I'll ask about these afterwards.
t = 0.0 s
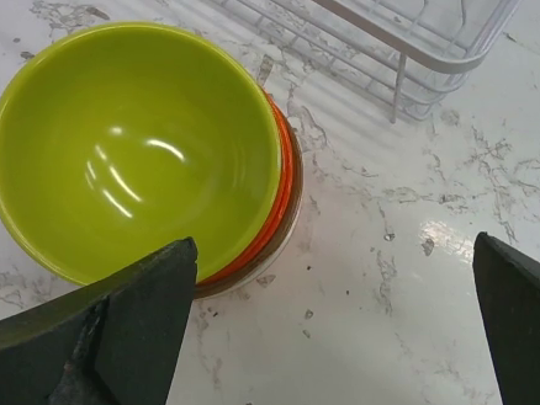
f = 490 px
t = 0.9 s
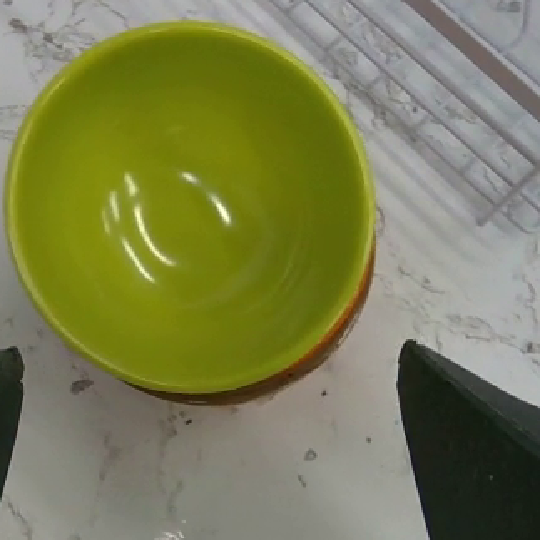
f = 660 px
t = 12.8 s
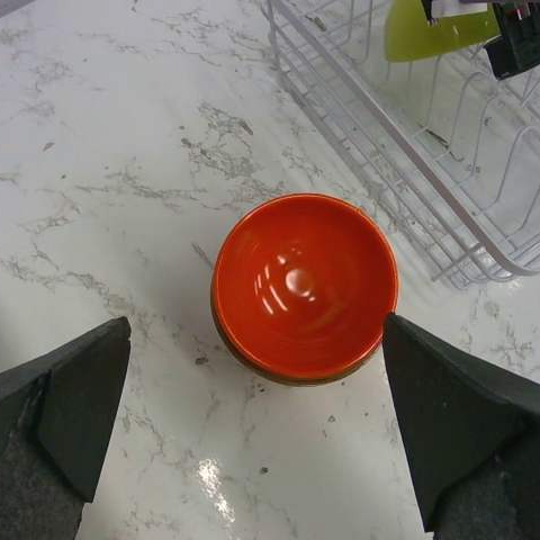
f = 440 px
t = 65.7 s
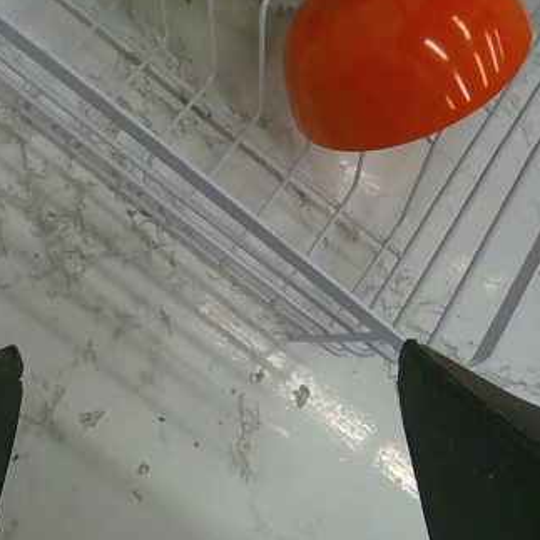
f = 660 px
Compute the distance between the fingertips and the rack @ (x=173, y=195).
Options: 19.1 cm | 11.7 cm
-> 19.1 cm
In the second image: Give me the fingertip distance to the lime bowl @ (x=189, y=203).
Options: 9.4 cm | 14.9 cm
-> 9.4 cm
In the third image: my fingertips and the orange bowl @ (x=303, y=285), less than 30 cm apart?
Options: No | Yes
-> Yes
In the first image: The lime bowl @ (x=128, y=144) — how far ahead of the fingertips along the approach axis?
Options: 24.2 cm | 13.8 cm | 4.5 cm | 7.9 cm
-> 7.9 cm
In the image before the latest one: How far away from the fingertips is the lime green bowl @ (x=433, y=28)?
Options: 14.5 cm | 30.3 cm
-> 30.3 cm
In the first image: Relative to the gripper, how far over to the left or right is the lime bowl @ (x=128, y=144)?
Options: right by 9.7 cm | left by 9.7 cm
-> left by 9.7 cm
